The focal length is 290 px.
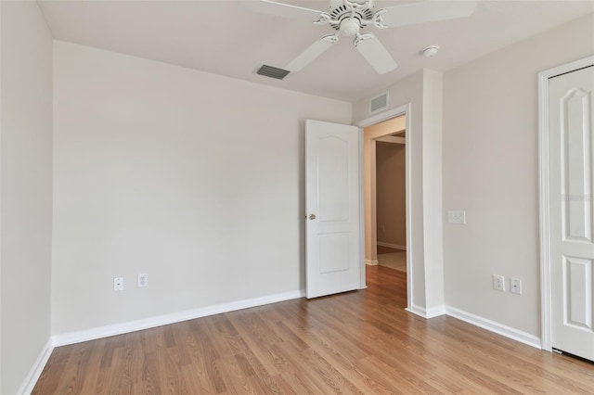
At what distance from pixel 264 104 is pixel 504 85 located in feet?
7.58

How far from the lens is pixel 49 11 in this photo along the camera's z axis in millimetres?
2025

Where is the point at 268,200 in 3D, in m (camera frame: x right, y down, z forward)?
(-0.32, 0.04, 3.32)

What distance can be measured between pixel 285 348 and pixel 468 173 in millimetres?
2284

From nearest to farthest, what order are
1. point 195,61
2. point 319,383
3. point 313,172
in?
point 319,383
point 195,61
point 313,172

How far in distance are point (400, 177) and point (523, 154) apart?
4730mm

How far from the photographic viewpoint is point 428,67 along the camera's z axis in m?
2.87

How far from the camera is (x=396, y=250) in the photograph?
22.4 ft

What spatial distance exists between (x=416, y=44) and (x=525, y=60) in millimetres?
884

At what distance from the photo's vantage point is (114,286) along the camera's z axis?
254cm

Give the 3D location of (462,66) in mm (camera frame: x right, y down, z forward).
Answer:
(1611, -1277, 2816)

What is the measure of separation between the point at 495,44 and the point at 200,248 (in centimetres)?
324

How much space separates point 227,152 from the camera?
3084 millimetres

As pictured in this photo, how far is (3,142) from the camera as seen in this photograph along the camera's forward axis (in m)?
1.46

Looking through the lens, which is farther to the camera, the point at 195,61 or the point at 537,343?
the point at 195,61

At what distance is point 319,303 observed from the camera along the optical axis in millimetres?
3279

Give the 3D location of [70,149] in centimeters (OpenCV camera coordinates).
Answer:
(-188, -40, 240)

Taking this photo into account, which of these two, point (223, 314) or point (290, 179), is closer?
point (223, 314)

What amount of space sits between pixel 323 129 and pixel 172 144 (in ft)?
5.66

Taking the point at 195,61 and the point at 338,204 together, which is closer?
the point at 195,61

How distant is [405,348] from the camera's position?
226 cm

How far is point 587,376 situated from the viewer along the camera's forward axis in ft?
6.14

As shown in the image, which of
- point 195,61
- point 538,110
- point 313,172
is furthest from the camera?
point 313,172
